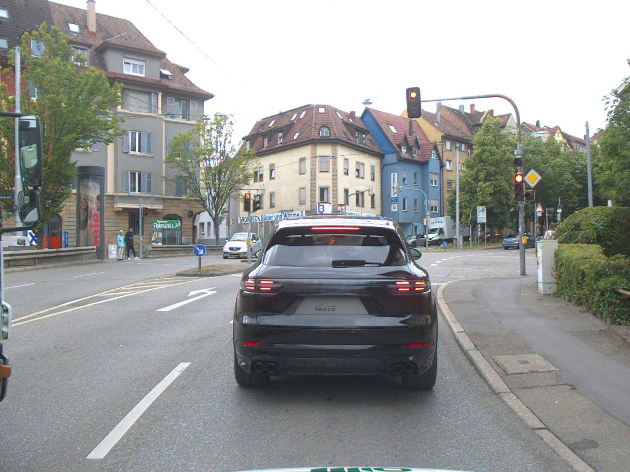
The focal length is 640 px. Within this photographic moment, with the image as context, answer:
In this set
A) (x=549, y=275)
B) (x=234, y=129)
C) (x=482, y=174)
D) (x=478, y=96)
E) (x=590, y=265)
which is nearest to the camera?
(x=590, y=265)

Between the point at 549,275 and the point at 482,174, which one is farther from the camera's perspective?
the point at 482,174

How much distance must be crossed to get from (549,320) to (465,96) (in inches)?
521

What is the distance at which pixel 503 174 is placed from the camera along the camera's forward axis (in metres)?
64.7

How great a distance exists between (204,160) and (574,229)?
37.3 meters

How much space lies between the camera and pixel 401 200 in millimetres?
78120

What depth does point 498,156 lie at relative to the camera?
207 feet

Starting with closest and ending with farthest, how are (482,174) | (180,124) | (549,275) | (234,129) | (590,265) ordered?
(590,265)
(549,275)
(234,129)
(180,124)
(482,174)

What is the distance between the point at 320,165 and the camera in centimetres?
6915

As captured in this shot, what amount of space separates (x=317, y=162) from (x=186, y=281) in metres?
51.1

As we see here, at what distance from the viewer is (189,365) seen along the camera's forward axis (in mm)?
7247

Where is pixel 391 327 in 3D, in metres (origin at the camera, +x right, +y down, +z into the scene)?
(0.66, 0.76, 5.53)

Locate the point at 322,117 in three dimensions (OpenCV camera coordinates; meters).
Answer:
(0.81, -12.78, 71.92)

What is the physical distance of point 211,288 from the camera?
54.8 feet

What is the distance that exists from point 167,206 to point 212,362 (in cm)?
5014

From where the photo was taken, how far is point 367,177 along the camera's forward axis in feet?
248

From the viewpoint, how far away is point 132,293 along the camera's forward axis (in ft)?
49.3

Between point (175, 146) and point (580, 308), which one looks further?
point (175, 146)

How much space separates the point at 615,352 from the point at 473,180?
59.3 metres

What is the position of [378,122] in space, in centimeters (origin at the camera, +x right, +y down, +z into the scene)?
(804, -1365, 7964)

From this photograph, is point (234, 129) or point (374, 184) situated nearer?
point (234, 129)

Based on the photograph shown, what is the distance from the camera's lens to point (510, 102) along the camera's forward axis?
20.0m

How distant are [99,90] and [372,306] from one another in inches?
1029
